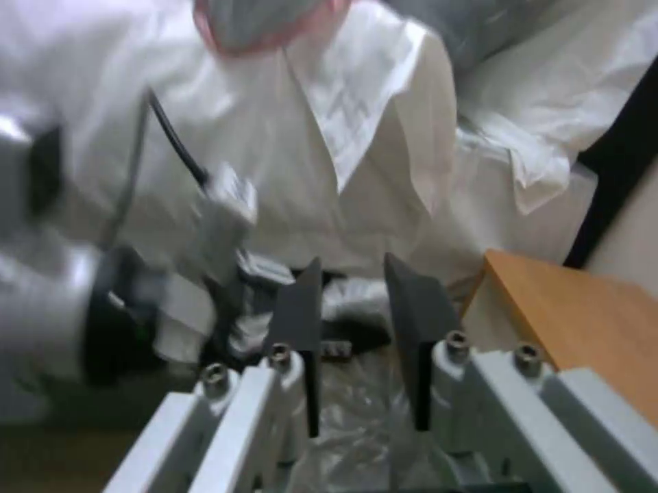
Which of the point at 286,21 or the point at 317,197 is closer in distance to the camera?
the point at 286,21

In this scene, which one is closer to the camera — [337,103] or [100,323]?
[100,323]

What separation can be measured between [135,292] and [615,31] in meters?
0.68

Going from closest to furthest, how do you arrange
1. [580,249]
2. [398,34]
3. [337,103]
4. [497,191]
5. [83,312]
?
[83,312], [398,34], [337,103], [497,191], [580,249]

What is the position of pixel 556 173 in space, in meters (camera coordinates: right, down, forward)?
(0.354, -0.087, 0.515)

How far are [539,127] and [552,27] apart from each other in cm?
11.7

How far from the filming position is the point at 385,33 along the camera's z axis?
30.7cm

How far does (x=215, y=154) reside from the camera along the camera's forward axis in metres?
0.38

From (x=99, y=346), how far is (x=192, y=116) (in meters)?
0.23

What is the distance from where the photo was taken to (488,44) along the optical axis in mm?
532

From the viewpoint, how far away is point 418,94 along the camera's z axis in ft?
0.97

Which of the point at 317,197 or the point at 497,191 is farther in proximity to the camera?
the point at 497,191

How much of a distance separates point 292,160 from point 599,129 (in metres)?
0.49

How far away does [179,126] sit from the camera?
358mm

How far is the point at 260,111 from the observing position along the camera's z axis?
37.9cm

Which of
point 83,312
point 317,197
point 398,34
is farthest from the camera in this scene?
point 317,197

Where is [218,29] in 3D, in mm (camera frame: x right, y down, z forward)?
(-123, -181, 364)

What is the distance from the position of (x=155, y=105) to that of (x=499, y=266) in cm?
43.9

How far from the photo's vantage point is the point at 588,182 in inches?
22.97

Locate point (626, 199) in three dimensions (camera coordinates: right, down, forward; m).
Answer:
(0.536, -0.065, 0.596)

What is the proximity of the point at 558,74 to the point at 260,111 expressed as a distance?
480 mm

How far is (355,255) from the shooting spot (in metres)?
0.45

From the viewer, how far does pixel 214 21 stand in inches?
14.33
